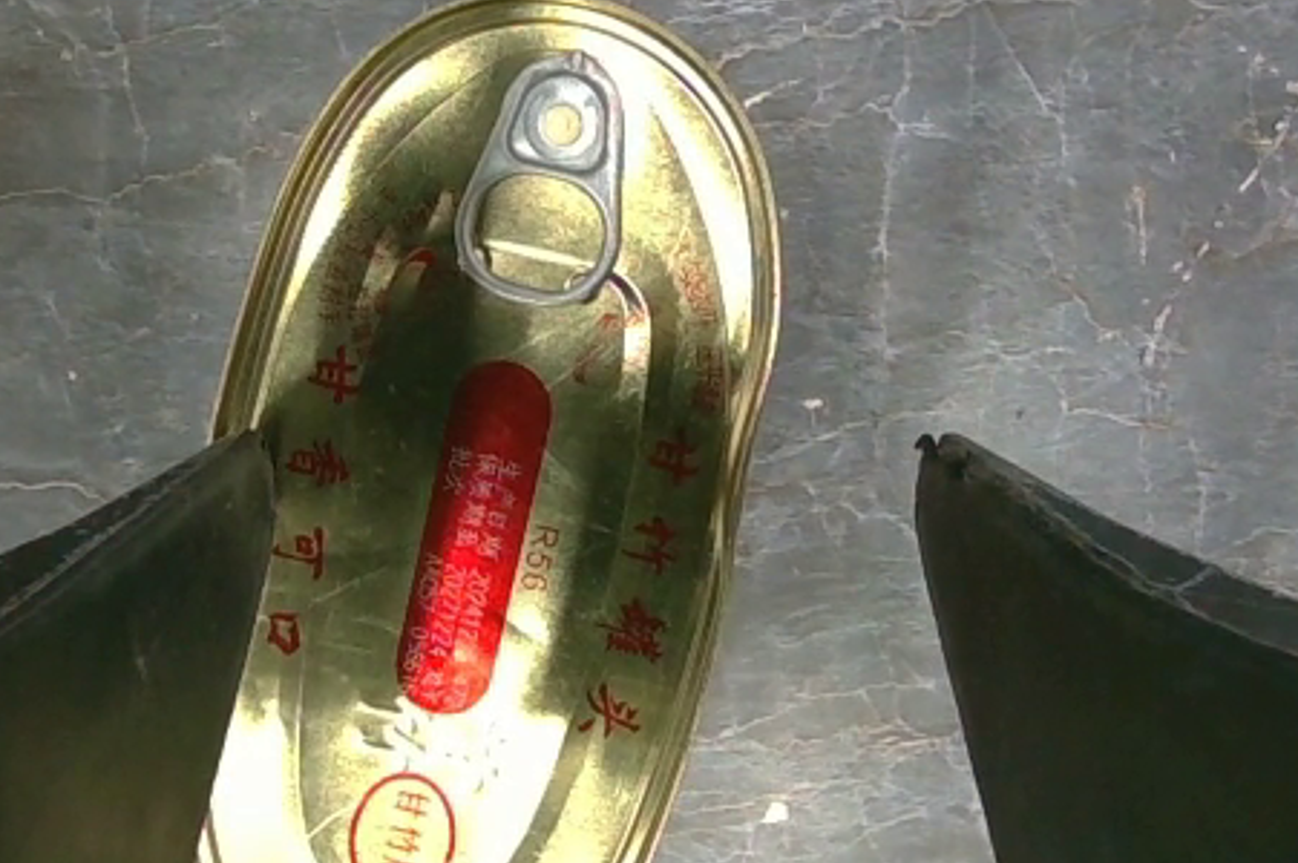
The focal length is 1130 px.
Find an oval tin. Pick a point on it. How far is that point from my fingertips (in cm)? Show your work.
Where the fingertips would meet: at (590, 475), depth ≈ 14.9 cm
Oval tin: at (510, 467), depth ≈ 15.3 cm
Ahead = object depth − fingertip depth = 15.3 − 14.9 = 0.4 cm
Right of the fingertips ≈ -1.1 cm
Down from the fingertips ≈ -0.1 cm
Total distance = √(ahead² + right² + down²) = √(0.4² + (-1.1)² + (-0.1)²) = 1.2 cm
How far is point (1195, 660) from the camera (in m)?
0.082
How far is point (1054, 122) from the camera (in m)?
0.183
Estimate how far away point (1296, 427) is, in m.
0.187
